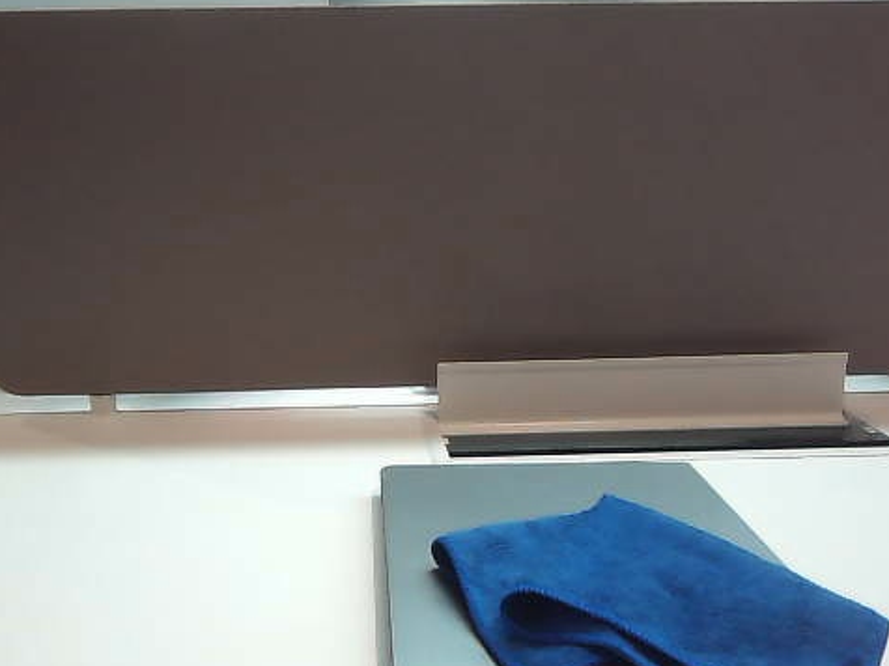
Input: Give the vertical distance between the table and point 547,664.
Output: 3.2 cm.
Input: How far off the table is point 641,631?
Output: 4.7 cm.
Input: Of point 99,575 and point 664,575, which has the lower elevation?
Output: Point 99,575.
